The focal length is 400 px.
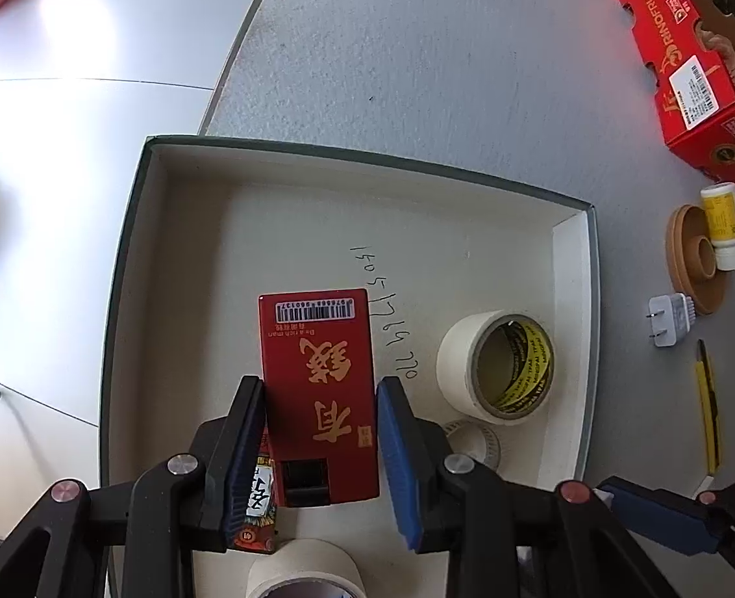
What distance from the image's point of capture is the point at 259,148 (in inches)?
5.56

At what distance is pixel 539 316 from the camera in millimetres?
190

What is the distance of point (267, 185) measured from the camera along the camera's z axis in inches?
6.61

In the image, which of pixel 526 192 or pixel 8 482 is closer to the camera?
pixel 526 192

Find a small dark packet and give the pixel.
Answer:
(258, 502)

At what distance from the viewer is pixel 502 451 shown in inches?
7.01

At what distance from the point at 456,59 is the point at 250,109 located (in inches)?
5.03

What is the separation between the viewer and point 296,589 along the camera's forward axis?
0.149m

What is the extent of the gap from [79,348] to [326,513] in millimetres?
676

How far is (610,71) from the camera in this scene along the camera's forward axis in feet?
0.785

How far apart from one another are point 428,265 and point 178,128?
726 millimetres

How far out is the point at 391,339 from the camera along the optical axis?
171 mm

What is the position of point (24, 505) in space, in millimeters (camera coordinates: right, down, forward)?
(-710, 458, 527)

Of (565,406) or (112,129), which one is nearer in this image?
(565,406)

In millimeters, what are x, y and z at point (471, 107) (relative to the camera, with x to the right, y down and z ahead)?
(62, -107, 204)

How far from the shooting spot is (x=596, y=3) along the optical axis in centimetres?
25.5

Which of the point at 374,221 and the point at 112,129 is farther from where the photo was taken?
the point at 112,129

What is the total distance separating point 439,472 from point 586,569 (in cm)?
3.8
